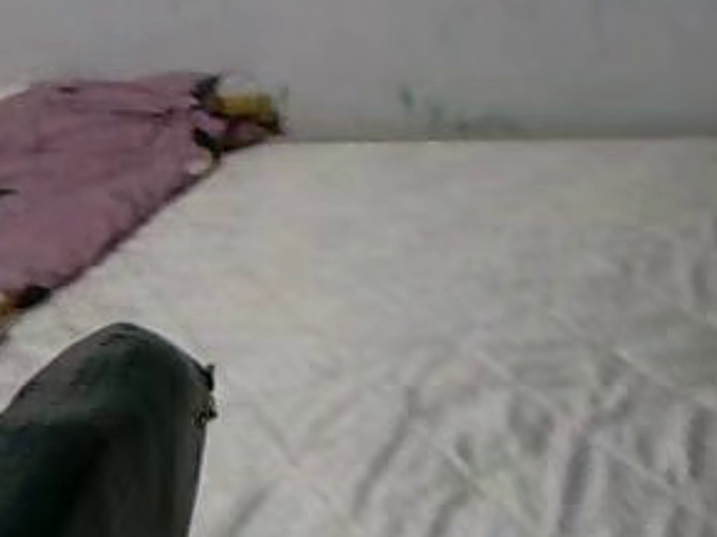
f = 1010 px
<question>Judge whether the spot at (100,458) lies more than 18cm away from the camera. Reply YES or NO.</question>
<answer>NO</answer>
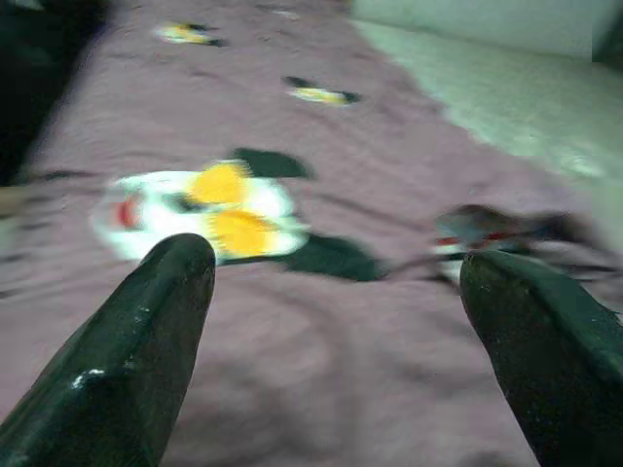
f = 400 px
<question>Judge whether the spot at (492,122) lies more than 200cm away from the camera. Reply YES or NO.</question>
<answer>NO</answer>
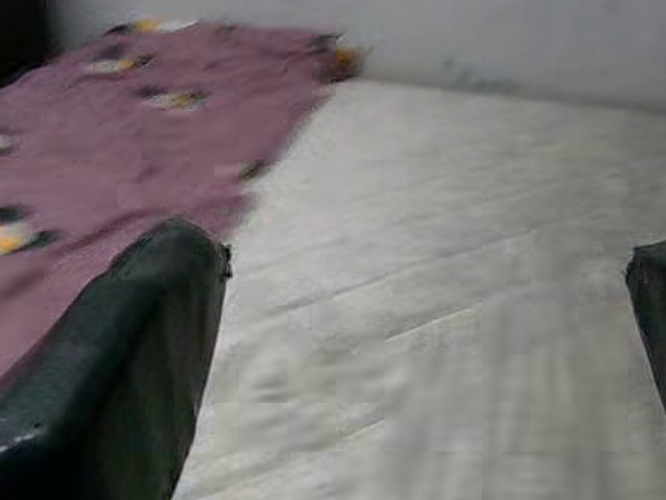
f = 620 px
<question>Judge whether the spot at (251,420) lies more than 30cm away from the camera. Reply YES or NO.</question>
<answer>YES</answer>
